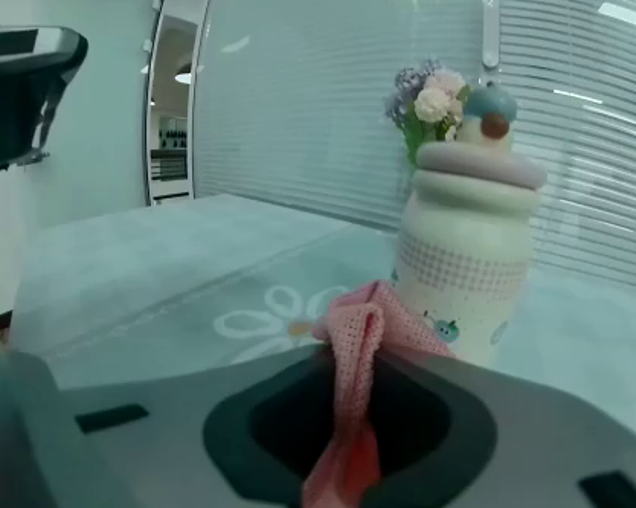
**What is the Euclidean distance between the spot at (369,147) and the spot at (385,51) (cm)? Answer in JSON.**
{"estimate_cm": 23.1}

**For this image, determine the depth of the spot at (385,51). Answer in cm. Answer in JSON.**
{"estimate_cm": 38.5}

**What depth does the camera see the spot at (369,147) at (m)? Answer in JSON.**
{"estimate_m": 0.493}

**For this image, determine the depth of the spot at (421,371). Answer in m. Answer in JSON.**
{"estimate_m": 0.075}

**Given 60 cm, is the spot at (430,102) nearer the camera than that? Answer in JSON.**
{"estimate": true}

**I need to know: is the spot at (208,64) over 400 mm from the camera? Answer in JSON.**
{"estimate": true}

